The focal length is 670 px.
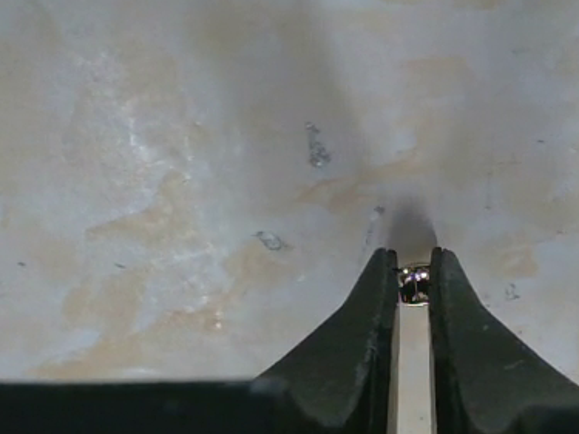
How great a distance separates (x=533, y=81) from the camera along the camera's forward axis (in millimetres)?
132

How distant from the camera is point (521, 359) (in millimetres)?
84

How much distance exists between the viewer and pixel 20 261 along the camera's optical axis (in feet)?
0.562

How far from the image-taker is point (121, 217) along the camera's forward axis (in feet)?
0.532

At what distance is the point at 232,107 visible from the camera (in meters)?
0.146

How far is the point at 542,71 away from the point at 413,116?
2.9 cm

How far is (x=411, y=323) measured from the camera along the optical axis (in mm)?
162

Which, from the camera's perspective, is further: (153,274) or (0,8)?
(153,274)

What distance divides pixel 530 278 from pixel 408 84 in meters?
0.055

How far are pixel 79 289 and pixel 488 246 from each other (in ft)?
0.322

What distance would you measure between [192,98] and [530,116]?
7.2 cm

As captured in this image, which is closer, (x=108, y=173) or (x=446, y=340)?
(x=446, y=340)

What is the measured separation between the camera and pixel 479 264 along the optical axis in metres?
0.152

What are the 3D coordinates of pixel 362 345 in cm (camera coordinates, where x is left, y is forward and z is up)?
(-1.0, 9.2, -1.7)

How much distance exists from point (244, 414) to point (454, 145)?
0.116 m

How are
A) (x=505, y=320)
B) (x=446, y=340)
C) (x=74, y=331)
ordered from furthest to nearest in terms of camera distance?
(x=74, y=331) > (x=505, y=320) > (x=446, y=340)

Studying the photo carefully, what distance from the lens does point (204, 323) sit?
17.1 centimetres

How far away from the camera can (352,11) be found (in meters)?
0.133

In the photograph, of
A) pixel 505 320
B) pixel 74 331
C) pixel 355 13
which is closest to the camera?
pixel 355 13

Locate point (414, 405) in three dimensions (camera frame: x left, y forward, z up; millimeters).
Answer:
(-33, 173, -49)

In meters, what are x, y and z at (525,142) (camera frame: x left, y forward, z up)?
(-0.051, 0.138, 0.016)
